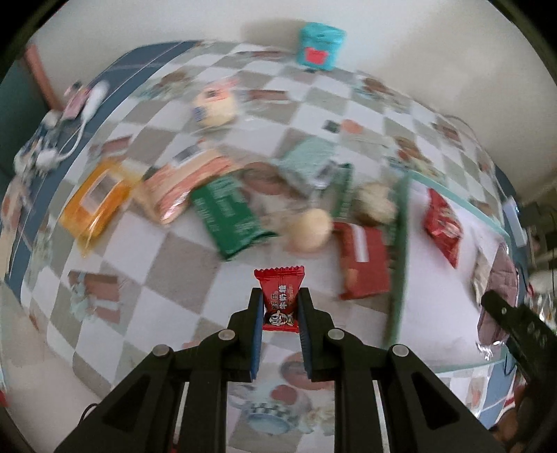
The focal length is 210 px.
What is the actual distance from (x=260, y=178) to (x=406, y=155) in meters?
0.227

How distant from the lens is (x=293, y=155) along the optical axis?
0.684 ft

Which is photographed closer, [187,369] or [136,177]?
[187,369]

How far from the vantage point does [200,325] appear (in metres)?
0.175

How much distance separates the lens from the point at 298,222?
183 millimetres

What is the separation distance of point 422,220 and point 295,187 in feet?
0.561

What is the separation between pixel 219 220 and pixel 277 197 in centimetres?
7.0

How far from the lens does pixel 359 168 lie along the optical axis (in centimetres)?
24.5

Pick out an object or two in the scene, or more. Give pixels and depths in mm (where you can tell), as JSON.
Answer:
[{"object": "orange packet", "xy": [94, 206]}, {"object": "green packet", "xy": [226, 216], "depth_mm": 183}, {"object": "checkered tablecloth", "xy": [181, 258], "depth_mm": 192}, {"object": "small red candy", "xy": [280, 296], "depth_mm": 118}]

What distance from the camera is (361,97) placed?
299mm

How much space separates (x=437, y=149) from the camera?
0.287 meters

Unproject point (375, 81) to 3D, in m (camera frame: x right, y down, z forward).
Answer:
(0.206, -0.333, 0.325)

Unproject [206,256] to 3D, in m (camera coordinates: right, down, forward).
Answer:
(-0.068, 0.016, 0.195)

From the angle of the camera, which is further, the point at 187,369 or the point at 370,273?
the point at 370,273

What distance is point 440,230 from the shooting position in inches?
7.41

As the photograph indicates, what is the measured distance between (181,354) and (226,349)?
0.019 meters

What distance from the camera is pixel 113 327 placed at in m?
0.160

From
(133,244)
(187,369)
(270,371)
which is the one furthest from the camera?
(133,244)
